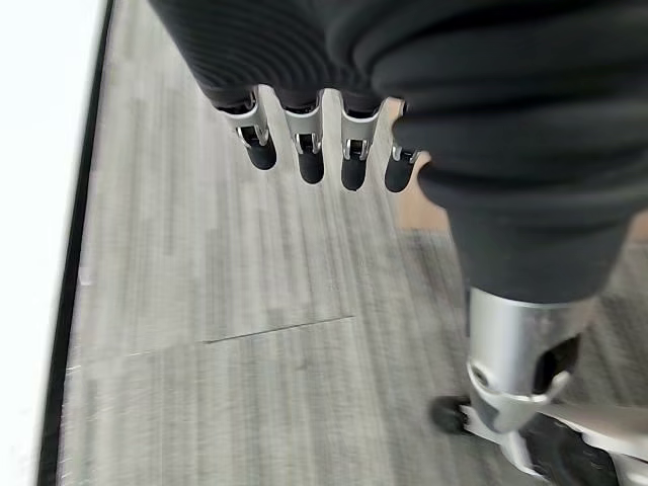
<question>How far off is the point at <451, 87> from whoever took this picture, in centimeters? Format: JSON</question>
<answer>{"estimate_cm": 4.4}</answer>
<question>Looking at this photo, is the point at <41, 390> farther from the camera than the point at <93, 225>? Format: JSON</question>
<answer>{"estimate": false}</answer>
<question>What is the depth value of the point at <459, 441>, in centimeters? Format: JSON</question>
<answer>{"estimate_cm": 46.4}</answer>
<question>Depth check: which is nearer the camera, the point at <23, 163> or the point at <430, 243>? Format: JSON</question>
<answer>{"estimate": "point at <430, 243>"}</answer>
<question>Estimate the distance from the camera to the point at <200, 296>. Give it in centimeters. Format: JSON</question>
<answer>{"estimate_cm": 63.5}</answer>
<question>Measure the point at <459, 441> to the point at <93, 225>, straight line. Give it in centimeters. Format: JSON</question>
<answer>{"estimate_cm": 88.5}</answer>
